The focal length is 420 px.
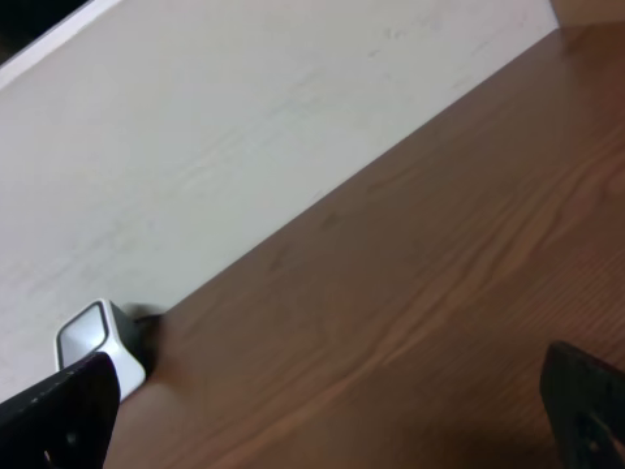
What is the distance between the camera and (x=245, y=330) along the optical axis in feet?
1.55

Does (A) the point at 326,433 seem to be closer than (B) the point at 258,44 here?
Yes

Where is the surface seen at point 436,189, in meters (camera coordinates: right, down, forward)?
(0.138, -0.050, 0.467)

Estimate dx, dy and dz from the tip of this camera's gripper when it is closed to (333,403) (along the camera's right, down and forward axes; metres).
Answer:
(0.015, 0.094, 0.228)

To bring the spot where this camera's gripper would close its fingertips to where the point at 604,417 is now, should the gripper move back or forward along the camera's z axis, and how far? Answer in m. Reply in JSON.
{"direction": "back", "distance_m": 0.019}

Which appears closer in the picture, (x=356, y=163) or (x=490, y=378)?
(x=490, y=378)

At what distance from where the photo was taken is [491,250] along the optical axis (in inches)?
13.71

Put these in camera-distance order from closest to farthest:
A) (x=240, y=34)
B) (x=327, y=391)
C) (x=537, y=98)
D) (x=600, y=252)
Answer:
(x=600, y=252) < (x=327, y=391) < (x=537, y=98) < (x=240, y=34)

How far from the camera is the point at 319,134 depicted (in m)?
0.60

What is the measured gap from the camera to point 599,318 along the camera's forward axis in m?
0.25

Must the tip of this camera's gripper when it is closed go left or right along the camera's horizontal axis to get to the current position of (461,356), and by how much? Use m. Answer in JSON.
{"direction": "right", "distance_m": 0.101}

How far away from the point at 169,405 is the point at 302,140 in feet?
1.23

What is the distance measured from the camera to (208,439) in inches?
14.62

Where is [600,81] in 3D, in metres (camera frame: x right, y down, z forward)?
(0.312, -0.166, 0.446)

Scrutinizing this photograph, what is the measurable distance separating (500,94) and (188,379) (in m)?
0.53

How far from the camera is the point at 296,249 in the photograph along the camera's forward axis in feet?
1.80

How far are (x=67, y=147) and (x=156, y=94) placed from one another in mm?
132

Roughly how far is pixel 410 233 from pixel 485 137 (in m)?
0.17

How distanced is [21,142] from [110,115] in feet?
0.37

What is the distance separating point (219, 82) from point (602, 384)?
0.55 meters

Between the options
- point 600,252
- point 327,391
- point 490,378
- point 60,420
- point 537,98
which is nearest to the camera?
point 60,420

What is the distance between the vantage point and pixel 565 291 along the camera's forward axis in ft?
0.92

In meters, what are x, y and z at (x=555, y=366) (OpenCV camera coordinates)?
(0.053, 0.029, 0.091)

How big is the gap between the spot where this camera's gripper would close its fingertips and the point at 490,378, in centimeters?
20.9

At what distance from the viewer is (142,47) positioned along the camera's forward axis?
519 millimetres

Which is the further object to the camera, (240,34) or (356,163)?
(356,163)

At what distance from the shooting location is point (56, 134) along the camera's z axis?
531 mm
